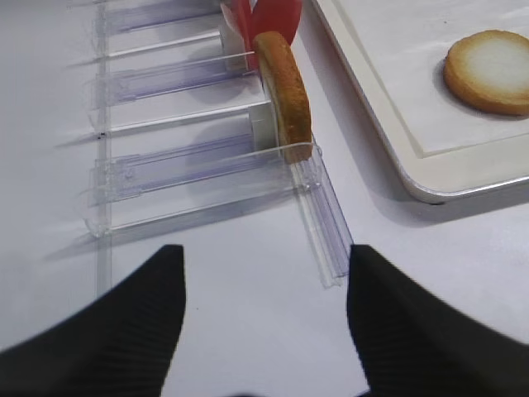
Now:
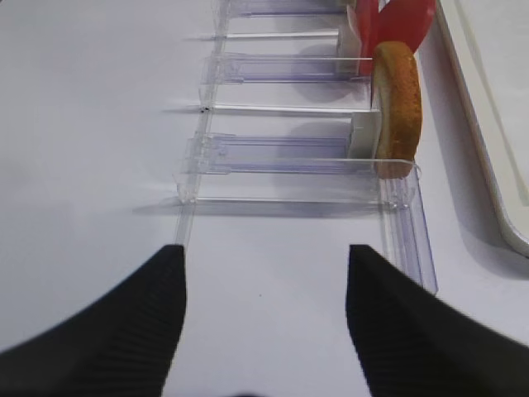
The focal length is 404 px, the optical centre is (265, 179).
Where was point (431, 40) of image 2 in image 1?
[310, 24]
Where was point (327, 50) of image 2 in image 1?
[214, 50]
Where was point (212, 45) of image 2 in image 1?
[94, 67]
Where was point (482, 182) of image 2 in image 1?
[380, 146]
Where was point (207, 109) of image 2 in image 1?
[103, 134]
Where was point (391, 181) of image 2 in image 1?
[300, 164]
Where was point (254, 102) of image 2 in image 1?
[152, 117]
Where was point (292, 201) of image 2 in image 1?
[210, 207]
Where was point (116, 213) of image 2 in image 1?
[25, 267]
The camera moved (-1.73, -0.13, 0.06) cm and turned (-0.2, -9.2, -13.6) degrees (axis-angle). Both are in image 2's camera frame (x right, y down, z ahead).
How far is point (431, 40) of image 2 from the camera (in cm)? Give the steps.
Same point in image 1: (310, 24)
Lens distortion: small
With the camera's turn undone = (310, 24) rotated by (0.2, 9.2, 13.6) degrees = (414, 40)
Parallax in x = 414 - 431 = -17 px
Pixels from centre = 414 - 265 = 149 px
Depth = (focal length * move right - pixels from centre * move ahead) / parallax = (404 * (-1.73) - 149 * 0.06) / (-17) = (-698.92 - 8.94) / (-17) = -707.86 / (-17) = 41.6 cm
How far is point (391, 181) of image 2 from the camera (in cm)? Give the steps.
Same point in image 1: (300, 164)
Lens distortion: small
With the camera's turn undone = (300, 164) rotated by (0.2, 9.2, 13.6) degrees = (369, 179)
Parallax in x = 369 - 391 = -22 px
Pixels from centre = 369 - 265 = 104 px
Depth = (focal length * move right - pixels from centre * move ahead) / parallax = (404 * (-1.73) - 104 * 0.06) / (-22) = (-698.92 - 6.24) / (-22) = -705.16 / (-22) = 32.1 cm
